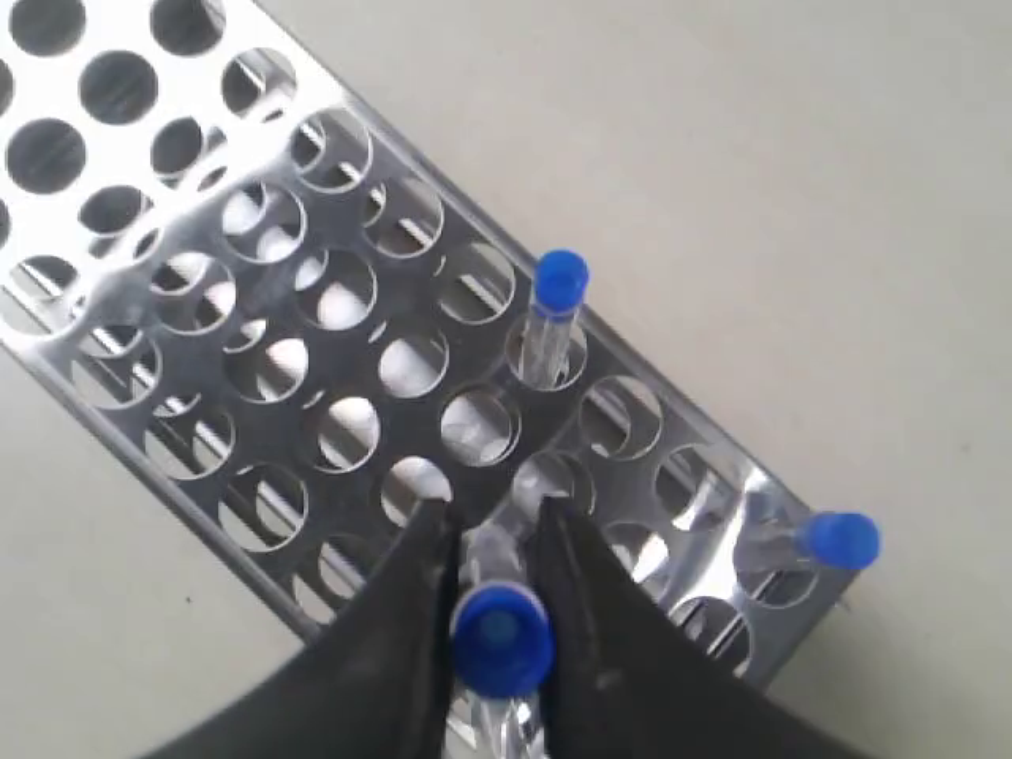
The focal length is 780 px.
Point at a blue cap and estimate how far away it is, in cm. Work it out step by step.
Position in the image: (503, 647)
Edge pixels: (453, 641), (552, 641)
Span in pixels = 552 - 453 = 99 px
Real span ~ 1.2 cm
Distance from the camera = focal length * real span / span in pixels = 780 * 1.2 / 99 = 9.5 cm
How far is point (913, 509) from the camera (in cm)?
28.9
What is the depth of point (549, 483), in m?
0.20
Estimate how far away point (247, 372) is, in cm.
20.3
